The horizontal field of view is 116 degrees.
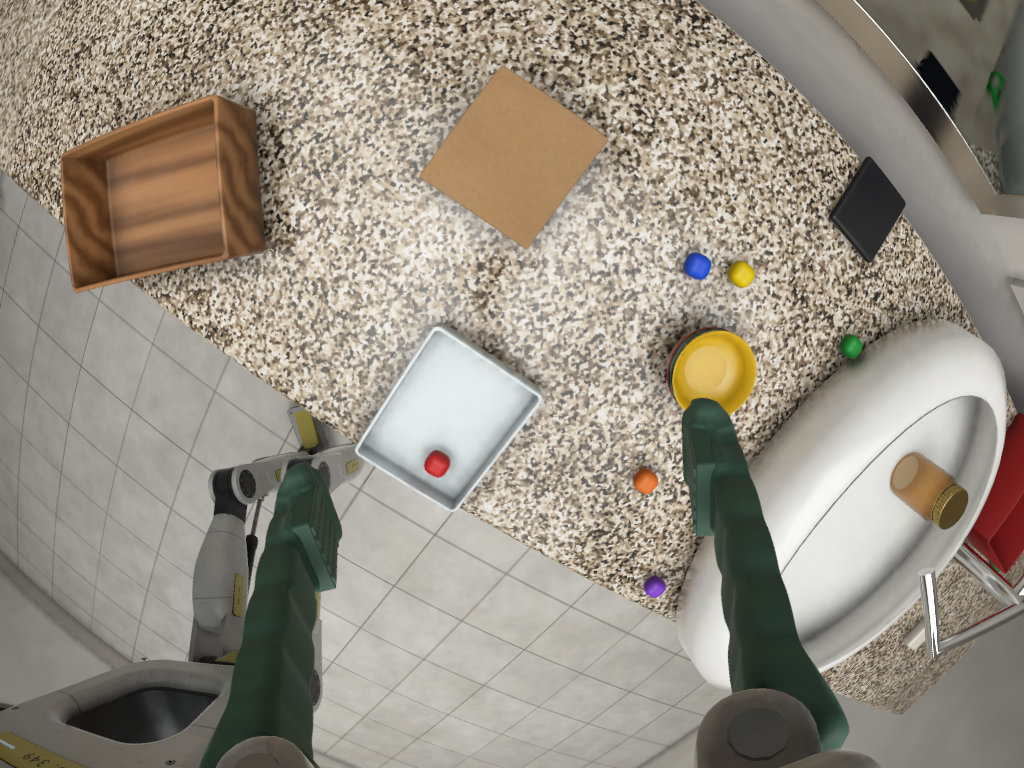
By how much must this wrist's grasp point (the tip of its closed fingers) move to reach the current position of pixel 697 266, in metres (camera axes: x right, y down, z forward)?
(0.199, -0.156, 0.329)

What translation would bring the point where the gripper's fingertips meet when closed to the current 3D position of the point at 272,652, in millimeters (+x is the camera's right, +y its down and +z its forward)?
(-48, 25, -86)

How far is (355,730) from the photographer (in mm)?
2069

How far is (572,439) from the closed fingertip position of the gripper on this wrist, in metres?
0.424

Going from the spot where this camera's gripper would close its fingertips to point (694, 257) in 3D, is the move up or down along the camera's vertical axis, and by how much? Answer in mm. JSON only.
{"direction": "up", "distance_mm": 166}

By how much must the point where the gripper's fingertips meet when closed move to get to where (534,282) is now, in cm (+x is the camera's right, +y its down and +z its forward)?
(2.7, -13.9, 35.9)

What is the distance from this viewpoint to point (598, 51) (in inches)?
17.88

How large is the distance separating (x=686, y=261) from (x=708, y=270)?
2.6 cm

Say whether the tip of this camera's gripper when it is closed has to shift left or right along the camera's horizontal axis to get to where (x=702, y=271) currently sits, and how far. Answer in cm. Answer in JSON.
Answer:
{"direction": "right", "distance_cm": 20.6}

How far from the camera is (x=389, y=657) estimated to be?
1878 mm

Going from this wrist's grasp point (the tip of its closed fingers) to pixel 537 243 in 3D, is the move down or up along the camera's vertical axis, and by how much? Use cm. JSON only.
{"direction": "up", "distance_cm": 17.9}

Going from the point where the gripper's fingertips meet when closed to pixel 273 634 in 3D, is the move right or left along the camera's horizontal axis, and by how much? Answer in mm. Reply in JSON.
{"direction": "left", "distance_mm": 50}

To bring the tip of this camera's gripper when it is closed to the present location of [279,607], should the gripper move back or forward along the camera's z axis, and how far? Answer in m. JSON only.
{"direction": "back", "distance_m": 0.071}

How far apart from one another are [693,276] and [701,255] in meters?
0.025

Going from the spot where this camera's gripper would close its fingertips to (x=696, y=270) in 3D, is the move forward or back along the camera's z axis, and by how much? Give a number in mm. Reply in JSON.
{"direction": "forward", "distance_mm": 331}

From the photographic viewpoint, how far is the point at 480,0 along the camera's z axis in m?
0.433

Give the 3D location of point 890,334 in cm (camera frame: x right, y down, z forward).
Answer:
(50.0, -6.5, 53.9)

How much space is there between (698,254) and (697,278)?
1.03 inches

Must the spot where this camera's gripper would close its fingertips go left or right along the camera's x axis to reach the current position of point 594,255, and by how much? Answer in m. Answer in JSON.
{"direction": "right", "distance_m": 0.091}

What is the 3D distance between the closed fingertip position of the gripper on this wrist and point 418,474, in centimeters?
44.3
